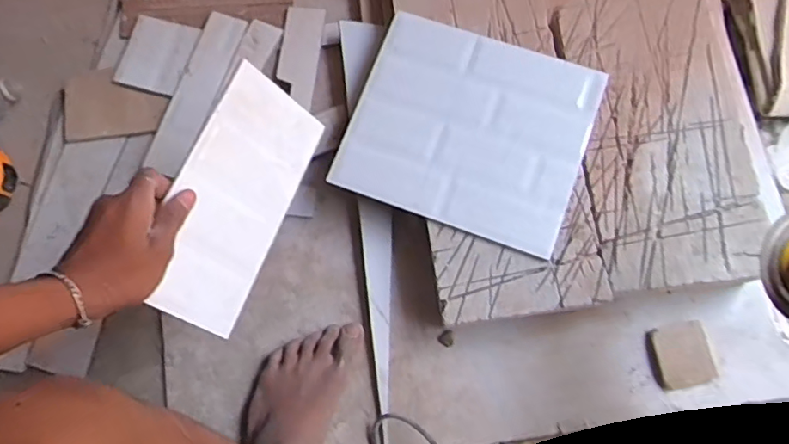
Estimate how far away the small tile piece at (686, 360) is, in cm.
67.8
